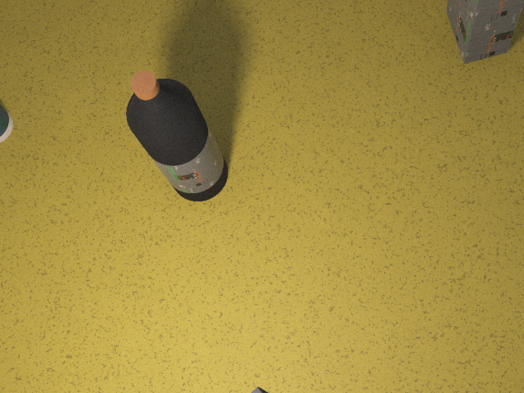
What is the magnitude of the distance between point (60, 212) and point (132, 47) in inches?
11.48

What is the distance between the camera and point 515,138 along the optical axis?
3.746 ft

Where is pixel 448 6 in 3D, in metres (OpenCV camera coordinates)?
(0.283, -0.289, 1.196)

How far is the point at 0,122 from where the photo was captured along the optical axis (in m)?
1.22

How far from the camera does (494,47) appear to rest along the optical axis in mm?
1160

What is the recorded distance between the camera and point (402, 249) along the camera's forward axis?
1113mm

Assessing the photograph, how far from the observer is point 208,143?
1.04 metres

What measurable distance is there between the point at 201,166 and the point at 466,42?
1.402 feet

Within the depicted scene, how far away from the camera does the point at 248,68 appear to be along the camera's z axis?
123.5cm

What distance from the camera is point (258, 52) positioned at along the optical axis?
1.24m

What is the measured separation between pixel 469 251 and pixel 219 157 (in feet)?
1.23

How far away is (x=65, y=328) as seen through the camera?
1.14m

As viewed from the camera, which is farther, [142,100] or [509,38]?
[509,38]

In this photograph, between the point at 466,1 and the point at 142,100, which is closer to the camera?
the point at 142,100

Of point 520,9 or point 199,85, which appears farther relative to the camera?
point 199,85

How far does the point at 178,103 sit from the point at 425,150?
1.323 ft

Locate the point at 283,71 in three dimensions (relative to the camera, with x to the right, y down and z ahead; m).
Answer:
(0.034, -0.194, 1.225)
